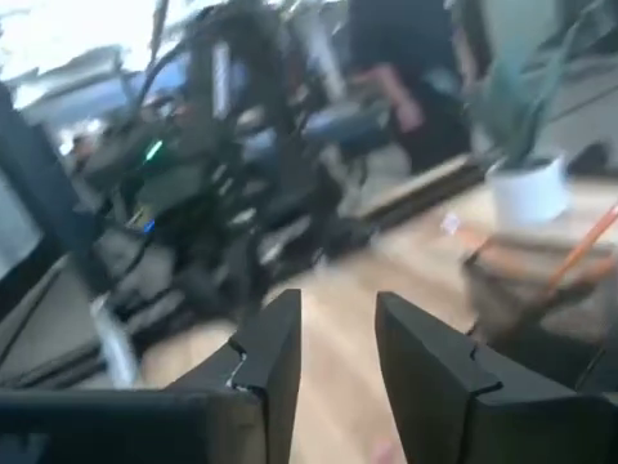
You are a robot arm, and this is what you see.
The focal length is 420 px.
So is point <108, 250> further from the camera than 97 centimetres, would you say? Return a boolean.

false

